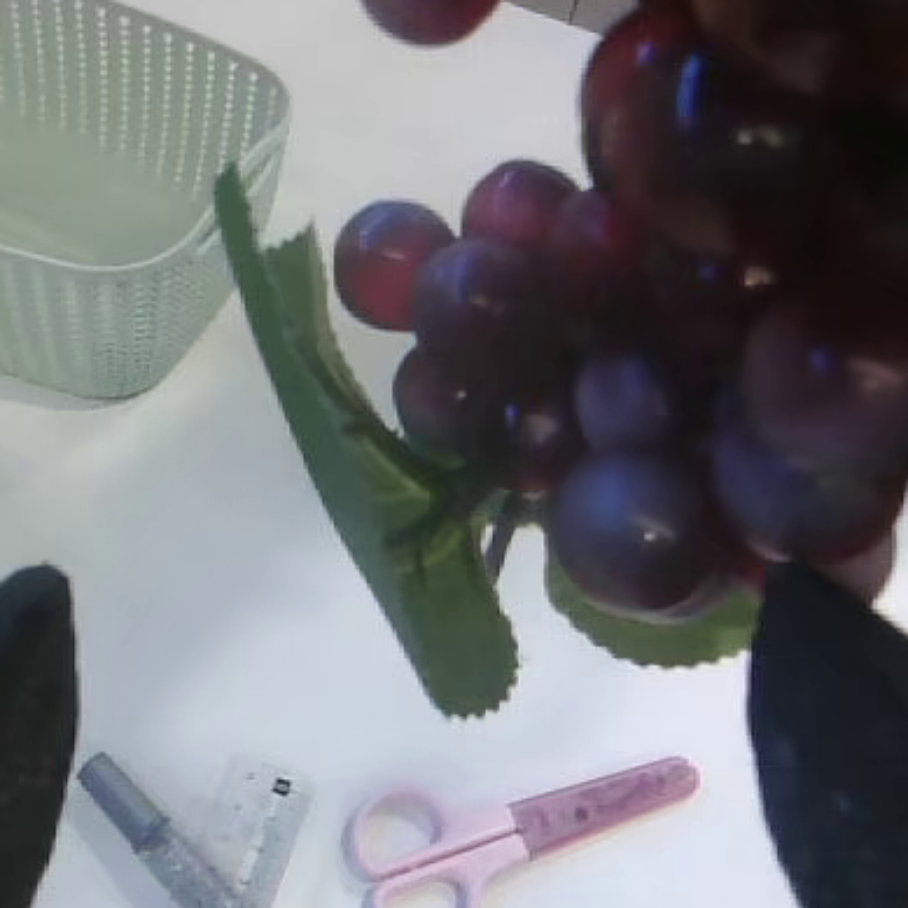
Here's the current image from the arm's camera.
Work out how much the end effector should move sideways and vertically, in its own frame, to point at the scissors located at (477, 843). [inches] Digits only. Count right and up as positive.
[0.9, -8.4]
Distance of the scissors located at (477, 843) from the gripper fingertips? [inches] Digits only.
11.3
